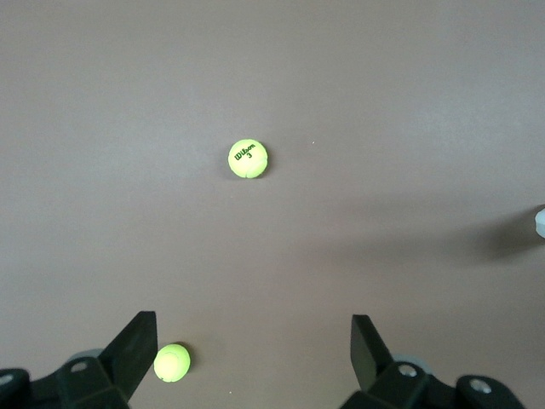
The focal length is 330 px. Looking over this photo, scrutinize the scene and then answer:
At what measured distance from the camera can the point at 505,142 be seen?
0.602 metres

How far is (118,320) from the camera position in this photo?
2.184 ft

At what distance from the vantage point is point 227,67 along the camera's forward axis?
1.978 feet

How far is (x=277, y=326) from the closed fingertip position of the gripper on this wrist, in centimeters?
52.2

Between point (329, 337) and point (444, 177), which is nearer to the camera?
point (444, 177)

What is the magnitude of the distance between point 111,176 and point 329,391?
0.608m

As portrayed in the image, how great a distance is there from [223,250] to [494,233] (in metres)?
0.518

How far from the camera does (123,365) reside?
4.70 inches

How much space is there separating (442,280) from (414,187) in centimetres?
19.0

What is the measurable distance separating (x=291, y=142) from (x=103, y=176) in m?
0.368

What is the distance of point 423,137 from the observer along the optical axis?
1.989 ft

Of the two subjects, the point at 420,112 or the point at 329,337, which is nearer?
the point at 420,112

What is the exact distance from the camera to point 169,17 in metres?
0.596

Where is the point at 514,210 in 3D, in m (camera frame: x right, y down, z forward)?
(0.451, 0.004, 0.615)

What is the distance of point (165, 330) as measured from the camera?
665 millimetres

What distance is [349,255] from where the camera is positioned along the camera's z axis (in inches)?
25.01

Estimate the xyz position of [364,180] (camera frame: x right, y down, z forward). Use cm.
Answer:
(16.6, -5.2, 61.8)

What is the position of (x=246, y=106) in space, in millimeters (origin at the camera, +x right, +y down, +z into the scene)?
(-53, -187, 610)

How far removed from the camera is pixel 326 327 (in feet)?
2.143

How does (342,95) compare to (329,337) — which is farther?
(329,337)

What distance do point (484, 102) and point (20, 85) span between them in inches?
33.95

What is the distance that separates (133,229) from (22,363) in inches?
14.86

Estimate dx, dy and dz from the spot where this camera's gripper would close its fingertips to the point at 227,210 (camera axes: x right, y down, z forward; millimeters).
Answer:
(-80, -59, 468)

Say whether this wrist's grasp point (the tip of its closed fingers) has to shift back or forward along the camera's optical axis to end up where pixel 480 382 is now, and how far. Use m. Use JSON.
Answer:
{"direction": "back", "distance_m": 0.069}

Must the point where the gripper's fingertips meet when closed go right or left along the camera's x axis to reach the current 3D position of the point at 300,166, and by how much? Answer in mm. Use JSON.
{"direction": "right", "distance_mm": 57}
